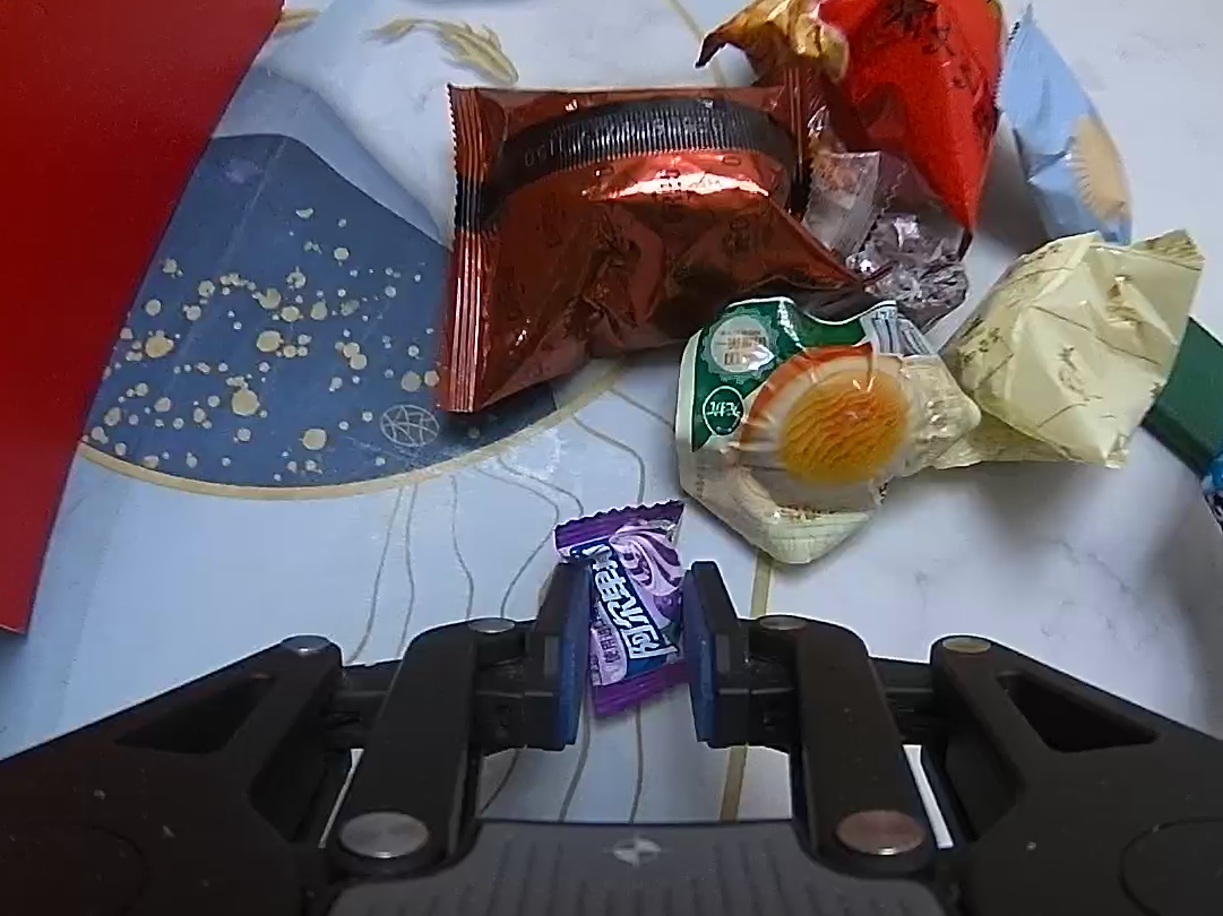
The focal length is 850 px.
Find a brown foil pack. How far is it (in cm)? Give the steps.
Pixel: (608, 241)
Endpoints: (451, 250), (836, 248)
Span in pixels = sqrt((836 - 451)^2 + (250 - 248)^2) = 385 px
Real span: about 8.5 cm
Distance = focal length * real span / span in pixels = 850 * 8.5 / 385 = 18.8 cm
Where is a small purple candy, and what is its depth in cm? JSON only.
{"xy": [630, 608], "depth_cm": 15.0}
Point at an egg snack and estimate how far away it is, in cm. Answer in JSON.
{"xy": [812, 422], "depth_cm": 17.1}
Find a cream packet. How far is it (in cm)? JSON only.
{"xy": [1061, 343], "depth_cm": 18.2}
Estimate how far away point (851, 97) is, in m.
0.216
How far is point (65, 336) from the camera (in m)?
0.156
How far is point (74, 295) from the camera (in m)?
0.157
